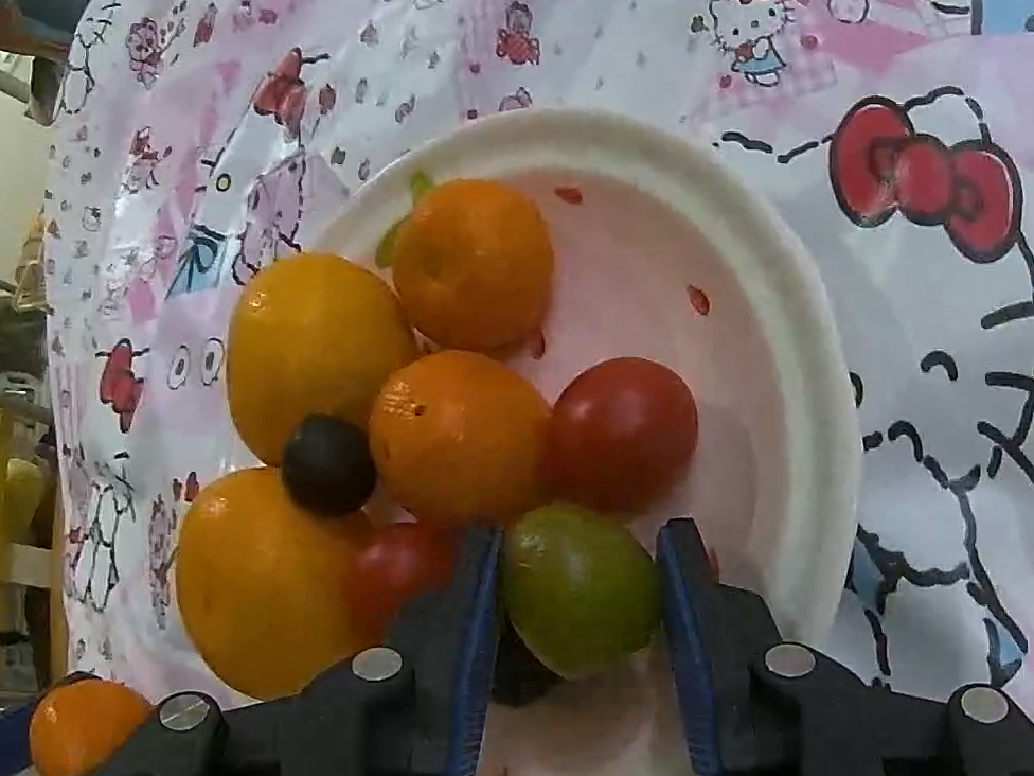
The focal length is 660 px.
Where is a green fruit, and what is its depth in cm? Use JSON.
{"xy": [578, 588], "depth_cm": 10.8}
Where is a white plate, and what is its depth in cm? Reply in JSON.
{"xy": [806, 329], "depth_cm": 11.0}
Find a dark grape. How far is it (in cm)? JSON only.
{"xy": [330, 463], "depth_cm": 13.8}
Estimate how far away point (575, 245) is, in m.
0.164
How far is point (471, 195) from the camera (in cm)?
15.6
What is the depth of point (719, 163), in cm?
12.7
